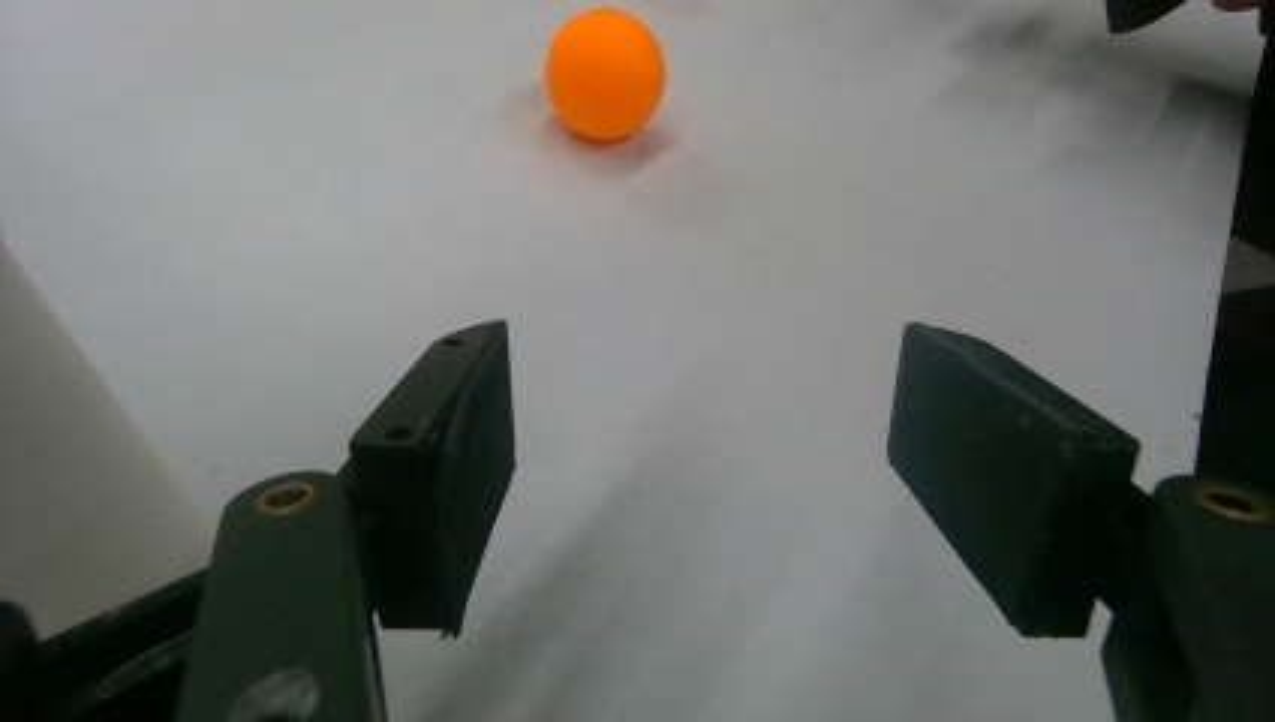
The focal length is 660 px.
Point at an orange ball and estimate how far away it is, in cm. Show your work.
Position in the image: (602, 64)
Endpoints: (545, 75), (663, 75)
Size in the image = 663 - 545 = 118 px
Actual size ≈ 3.8 cm
Depth = focal length · actual size / size in the image = 660 · 3.8 / 118 = 21.3 cm
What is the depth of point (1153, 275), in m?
0.227
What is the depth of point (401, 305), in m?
0.173
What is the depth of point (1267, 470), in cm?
18.3
